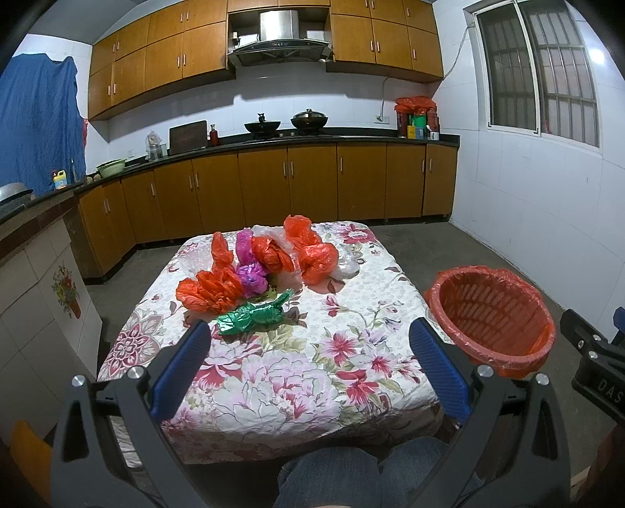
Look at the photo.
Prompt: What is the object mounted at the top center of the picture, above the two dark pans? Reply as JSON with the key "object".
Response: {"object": "range hood"}

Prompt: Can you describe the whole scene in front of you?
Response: I'm in a kitchen with wooden cabinets running along the walls under a dark countertop, and a range hood above the cooking area. In front of me is a table with a flowered covering and a pile of crumpled plastic bags in red, purple, green and white. A large red bin stands to the right, and a barred window is on the right wall.

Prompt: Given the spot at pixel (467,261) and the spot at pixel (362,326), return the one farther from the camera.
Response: The spot at pixel (467,261)

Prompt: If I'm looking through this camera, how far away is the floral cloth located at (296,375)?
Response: 273mm

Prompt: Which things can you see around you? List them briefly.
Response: I can see a table with a floral cloth, crumpled plastic bags, a red bin, wooden cabinets, a countertop with pans, a range hood, a blue cloth and a barred window.

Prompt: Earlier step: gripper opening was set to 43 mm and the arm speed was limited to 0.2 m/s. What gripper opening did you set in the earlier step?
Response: I set the gripper opening to 43 mm.

